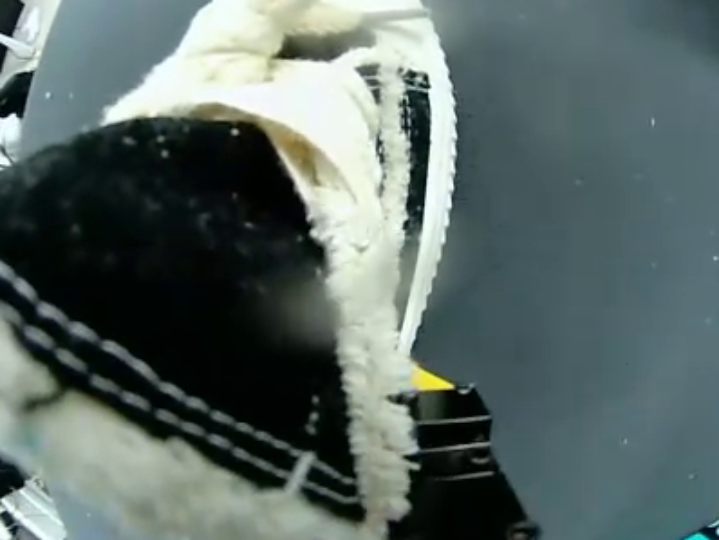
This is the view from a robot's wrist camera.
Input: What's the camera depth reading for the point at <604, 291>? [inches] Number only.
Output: 5.3
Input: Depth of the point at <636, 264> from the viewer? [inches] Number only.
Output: 5.2
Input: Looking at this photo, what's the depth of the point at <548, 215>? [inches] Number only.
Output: 5.4
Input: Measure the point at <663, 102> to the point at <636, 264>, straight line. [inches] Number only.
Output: 3.2
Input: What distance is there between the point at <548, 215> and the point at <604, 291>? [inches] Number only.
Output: 1.7
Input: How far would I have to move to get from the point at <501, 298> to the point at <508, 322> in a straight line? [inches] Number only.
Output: 0.4
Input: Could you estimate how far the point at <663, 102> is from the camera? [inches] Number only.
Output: 4.9
